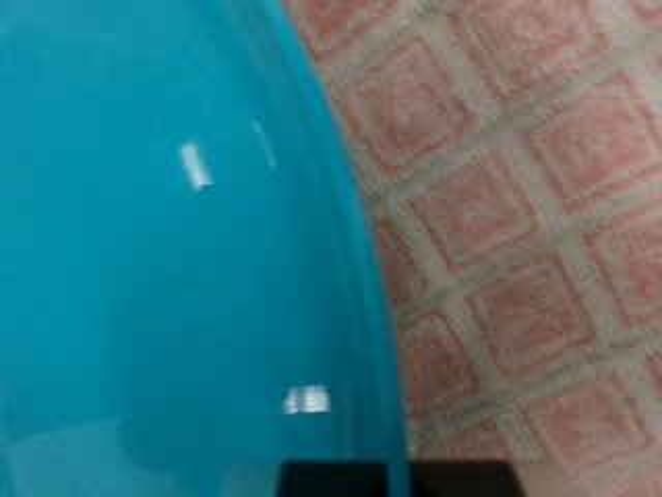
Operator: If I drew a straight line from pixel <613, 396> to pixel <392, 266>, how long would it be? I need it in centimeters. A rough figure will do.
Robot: 4 cm
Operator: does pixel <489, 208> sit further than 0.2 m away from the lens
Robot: no
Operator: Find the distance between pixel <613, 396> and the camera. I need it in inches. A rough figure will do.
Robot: 4 in
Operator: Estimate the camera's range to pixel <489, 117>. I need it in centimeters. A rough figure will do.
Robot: 10 cm
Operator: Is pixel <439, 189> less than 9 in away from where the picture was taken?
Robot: yes
